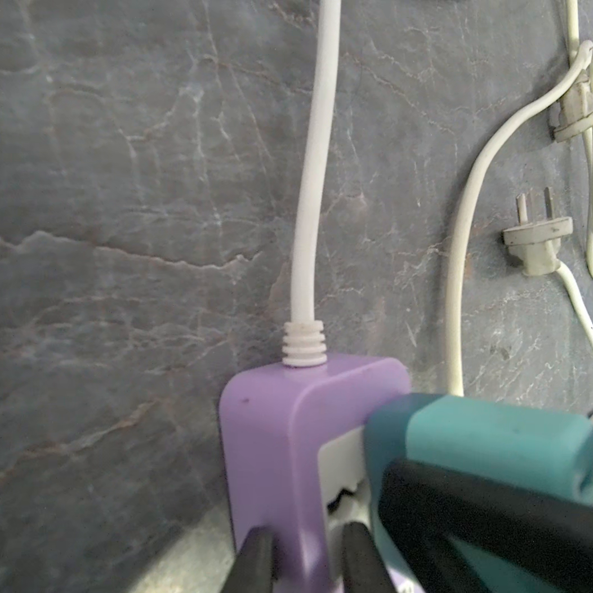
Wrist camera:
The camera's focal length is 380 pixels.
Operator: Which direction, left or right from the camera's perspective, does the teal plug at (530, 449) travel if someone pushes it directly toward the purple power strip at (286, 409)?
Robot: left
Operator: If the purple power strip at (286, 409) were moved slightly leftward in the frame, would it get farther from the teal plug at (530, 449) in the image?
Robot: yes
